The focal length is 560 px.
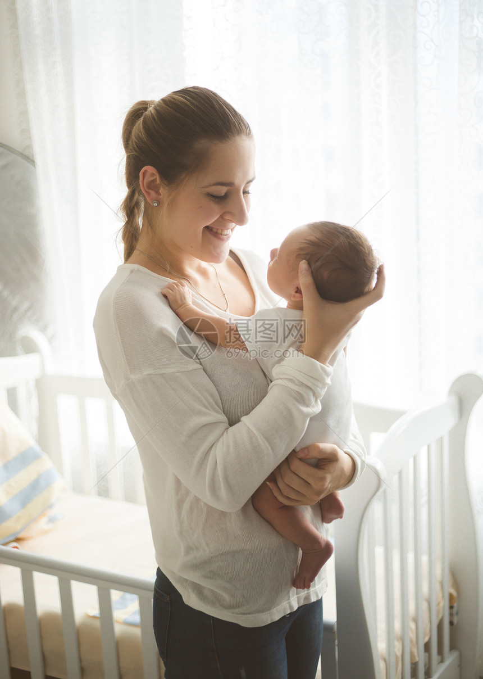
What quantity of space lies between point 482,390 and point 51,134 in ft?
4.86

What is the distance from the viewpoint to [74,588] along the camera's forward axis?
1.32 meters

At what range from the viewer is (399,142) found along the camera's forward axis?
4.30 feet

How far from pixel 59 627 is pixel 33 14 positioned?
1733mm

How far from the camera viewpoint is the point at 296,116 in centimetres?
142

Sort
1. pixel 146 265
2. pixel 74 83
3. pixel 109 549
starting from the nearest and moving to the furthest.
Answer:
pixel 146 265 → pixel 109 549 → pixel 74 83

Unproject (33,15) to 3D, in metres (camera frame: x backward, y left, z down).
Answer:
(-1.74, 0.65, -1.01)

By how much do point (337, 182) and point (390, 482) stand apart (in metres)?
0.77

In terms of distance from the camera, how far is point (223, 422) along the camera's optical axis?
68 centimetres

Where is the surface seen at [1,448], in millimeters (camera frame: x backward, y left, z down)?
(-1578, 677, 307)

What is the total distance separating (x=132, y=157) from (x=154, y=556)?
3.35 feet

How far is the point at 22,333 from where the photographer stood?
194 cm

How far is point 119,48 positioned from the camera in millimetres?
1654

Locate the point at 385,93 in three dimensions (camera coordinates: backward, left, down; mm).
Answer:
(-1307, -337, -574)

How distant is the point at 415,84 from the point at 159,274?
846 mm

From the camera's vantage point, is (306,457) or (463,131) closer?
(306,457)

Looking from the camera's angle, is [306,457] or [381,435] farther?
[381,435]

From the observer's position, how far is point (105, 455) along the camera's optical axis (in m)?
1.92

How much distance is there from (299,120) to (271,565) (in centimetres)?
110

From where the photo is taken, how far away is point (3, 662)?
4.14ft

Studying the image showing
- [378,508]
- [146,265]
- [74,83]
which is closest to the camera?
[146,265]

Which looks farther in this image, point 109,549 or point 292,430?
point 109,549

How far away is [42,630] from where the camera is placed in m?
1.22
